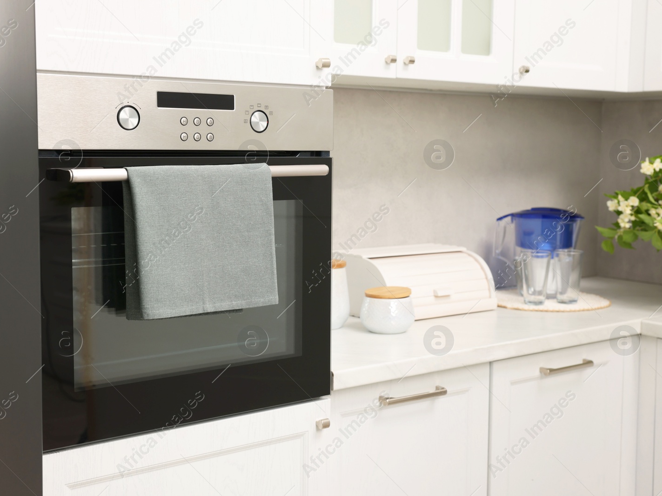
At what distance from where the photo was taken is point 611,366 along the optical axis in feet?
5.66

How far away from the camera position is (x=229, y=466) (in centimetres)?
118

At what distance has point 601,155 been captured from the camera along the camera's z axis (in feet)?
8.00

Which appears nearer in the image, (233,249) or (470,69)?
(233,249)

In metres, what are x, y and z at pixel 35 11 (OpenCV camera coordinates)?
(-0.42, -0.34, 0.98)

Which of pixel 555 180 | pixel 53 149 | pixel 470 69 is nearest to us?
pixel 53 149

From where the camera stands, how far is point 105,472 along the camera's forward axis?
108 cm

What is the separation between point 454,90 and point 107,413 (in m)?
1.38

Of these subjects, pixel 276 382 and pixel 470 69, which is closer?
pixel 276 382

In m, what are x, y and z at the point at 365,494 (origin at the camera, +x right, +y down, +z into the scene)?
(0.07, 0.50, 1.37)

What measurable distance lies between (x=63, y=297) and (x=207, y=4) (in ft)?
1.71

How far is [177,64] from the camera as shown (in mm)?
1090

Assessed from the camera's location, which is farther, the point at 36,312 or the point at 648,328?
the point at 648,328

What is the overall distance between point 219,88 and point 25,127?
1.00 ft

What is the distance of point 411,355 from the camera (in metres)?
1.42

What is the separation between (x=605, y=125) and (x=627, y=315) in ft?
2.93

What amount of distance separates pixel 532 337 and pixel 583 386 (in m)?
0.24

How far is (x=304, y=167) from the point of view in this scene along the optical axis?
1.18 meters

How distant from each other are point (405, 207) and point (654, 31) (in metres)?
0.85

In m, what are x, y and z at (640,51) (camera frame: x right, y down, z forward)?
(0.88, -0.56, 1.90)

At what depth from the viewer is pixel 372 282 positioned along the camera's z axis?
1742 mm

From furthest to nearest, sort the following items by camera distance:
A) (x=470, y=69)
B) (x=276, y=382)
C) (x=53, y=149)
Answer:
(x=470, y=69), (x=276, y=382), (x=53, y=149)

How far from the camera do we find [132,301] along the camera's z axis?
106 cm
